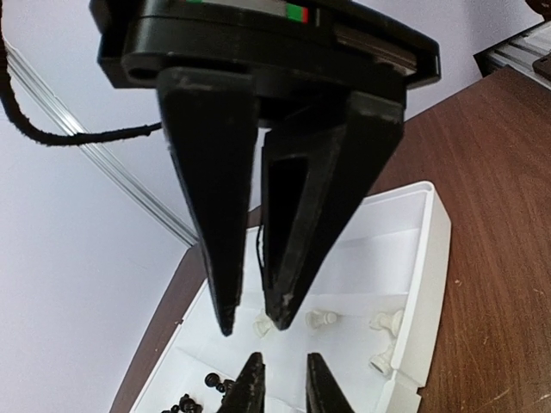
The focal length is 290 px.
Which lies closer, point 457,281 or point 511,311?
point 511,311

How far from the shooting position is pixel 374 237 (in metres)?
0.250

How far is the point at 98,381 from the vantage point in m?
0.392

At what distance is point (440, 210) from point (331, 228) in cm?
14.4

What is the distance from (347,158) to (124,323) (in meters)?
0.578

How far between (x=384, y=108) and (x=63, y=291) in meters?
0.585

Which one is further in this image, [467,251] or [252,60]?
[467,251]

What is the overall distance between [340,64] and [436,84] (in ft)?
1.350

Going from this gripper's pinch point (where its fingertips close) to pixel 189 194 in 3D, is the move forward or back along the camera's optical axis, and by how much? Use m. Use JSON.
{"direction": "back", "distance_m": 0.031}

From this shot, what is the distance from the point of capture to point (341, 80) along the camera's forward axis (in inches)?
2.47

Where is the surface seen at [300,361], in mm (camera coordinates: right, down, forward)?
(14, 115, 208)

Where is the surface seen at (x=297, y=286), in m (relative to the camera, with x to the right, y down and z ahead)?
(0.004, 0.022, 0.089)

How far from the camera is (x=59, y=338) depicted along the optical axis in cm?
37.8

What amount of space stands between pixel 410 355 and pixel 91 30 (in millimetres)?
667

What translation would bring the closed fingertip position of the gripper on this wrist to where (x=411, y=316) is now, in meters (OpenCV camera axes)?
(0.065, -0.001, 0.040)

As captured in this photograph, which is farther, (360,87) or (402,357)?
(402,357)

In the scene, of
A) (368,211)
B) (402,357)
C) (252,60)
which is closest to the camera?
(252,60)

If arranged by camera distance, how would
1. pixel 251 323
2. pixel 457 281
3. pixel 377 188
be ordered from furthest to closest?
pixel 377 188 > pixel 251 323 > pixel 457 281

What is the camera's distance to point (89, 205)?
1.748 ft

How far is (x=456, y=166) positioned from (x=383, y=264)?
120 mm

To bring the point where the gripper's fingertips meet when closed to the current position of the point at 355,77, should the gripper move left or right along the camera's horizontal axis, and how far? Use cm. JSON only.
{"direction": "right", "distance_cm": 1.6}

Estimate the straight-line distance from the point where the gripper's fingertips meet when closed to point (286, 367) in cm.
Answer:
13.9

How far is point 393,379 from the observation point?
11.5 cm

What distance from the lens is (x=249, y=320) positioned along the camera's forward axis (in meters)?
0.293

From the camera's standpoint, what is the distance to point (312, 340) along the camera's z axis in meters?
0.217

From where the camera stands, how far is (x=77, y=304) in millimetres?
433

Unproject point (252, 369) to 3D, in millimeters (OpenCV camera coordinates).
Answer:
(-9, 47, 79)
